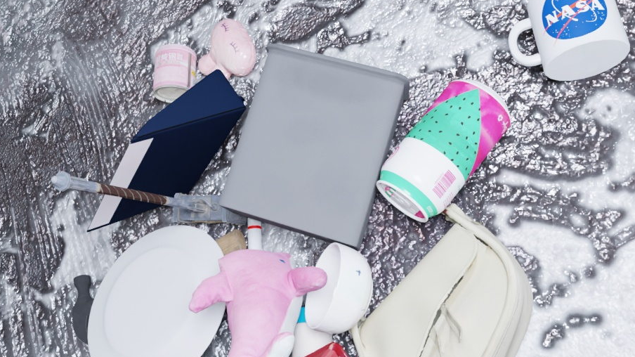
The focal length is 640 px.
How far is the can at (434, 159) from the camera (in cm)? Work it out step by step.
Edge pixels: (494, 90), (398, 210)
Actual size ≈ 18.2 cm
Size in pixels = √((494 − 398)² + (210 − 90)²) = 154 px
Distance from the camera = focal length × actual size / size in pixels = 640 × 18.2 / 154 = 75.6 cm
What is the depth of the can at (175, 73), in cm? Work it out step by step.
Edge pixels: (170, 43), (170, 103)
Actual size ≈ 9.6 cm
Size in pixels = 103 − 43 = 60 px
Distance from the camera = focal length × actual size / size in pixels = 640 × 9.6 / 60 = 102.4 cm
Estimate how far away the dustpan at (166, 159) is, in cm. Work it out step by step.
Edge pixels: (220, 70), (115, 222)
Actual size ≈ 25.8 cm
Size in pixels = √((220 − 115)² + (222 − 70)²) = 185 px
Distance from the camera = focal length × actual size / size in pixels = 640 × 25.8 / 185 = 89.3 cm
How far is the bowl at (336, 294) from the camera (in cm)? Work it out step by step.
Edge pixels: (337, 242), (337, 333)
Actual size ≈ 10.8 cm
Size in pixels = 333 − 242 = 91 px
Distance from the camera = focal length × actual size / size in pixels = 640 × 10.8 / 91 = 76.0 cm
